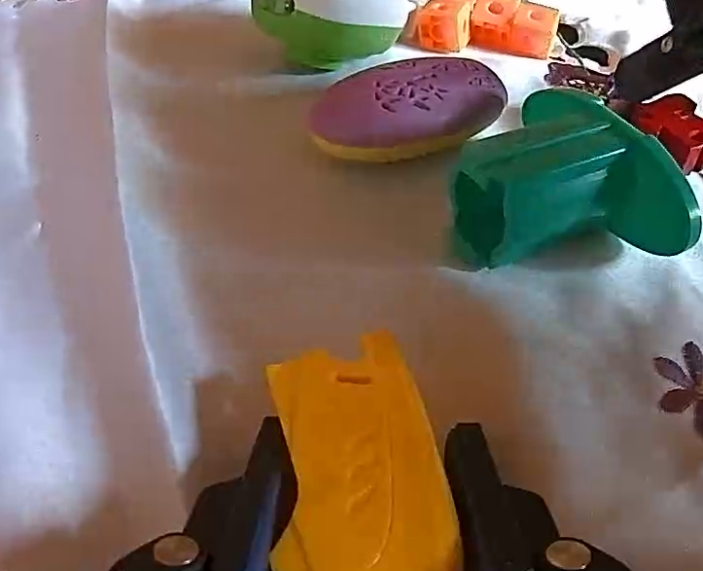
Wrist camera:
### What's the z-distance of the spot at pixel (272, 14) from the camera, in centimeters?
21.0 centimeters

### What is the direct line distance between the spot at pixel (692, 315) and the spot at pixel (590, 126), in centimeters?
6.5 centimeters

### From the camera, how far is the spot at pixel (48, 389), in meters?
0.131 meters

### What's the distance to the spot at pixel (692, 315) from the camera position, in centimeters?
15.9 centimeters

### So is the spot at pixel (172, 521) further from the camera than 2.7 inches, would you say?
Yes

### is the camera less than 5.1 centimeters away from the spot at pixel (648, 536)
No

